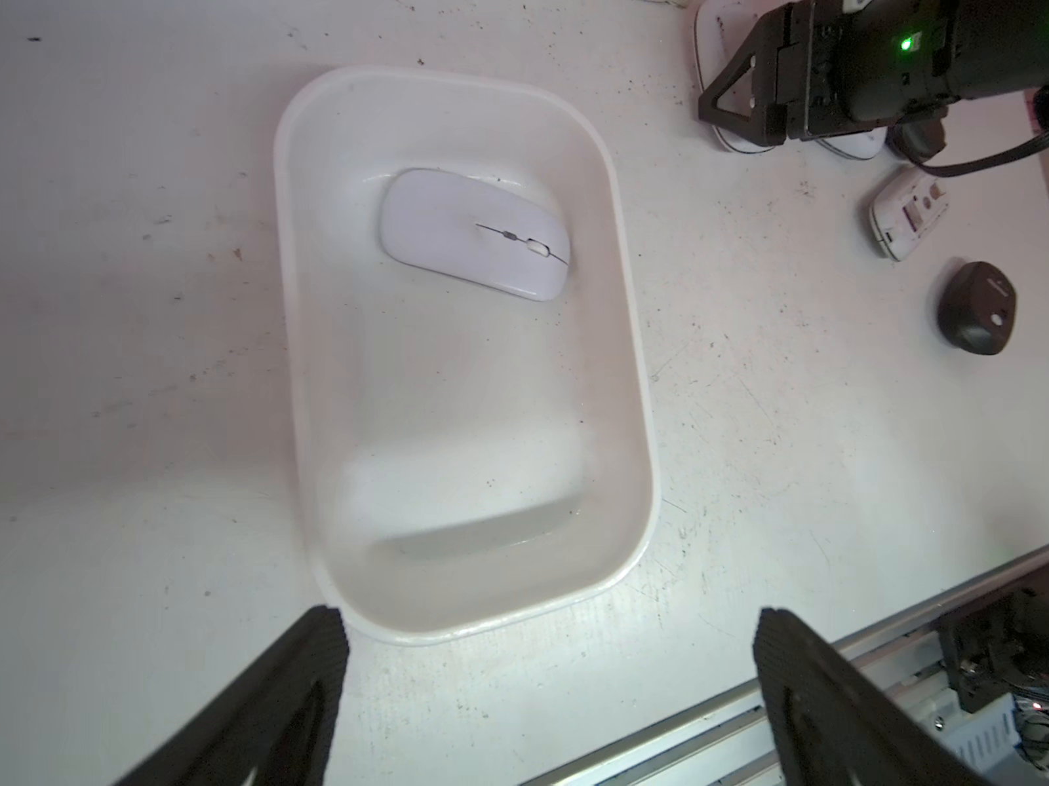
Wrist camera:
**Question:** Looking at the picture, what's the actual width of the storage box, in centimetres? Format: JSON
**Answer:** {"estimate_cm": 16.0}

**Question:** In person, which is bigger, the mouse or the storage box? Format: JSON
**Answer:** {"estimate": "storage box"}

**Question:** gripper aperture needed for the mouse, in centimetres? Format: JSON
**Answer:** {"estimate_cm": 5.6}

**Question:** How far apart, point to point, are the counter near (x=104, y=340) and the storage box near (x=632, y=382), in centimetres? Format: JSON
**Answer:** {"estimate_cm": 25.8}

